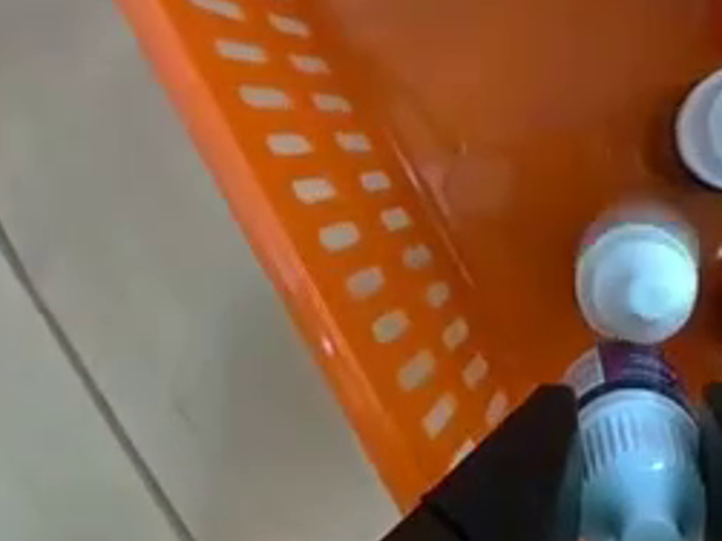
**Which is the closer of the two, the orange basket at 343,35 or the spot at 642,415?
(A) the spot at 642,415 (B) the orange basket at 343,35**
A

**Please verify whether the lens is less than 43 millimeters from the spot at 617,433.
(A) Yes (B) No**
B

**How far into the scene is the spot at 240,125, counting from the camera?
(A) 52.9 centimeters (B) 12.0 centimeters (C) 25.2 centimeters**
B

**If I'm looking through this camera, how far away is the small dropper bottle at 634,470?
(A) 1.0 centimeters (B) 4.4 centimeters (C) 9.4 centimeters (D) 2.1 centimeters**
C

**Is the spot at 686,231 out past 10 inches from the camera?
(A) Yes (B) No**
B

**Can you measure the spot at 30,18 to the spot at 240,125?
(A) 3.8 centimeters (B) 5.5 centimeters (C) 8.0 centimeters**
C

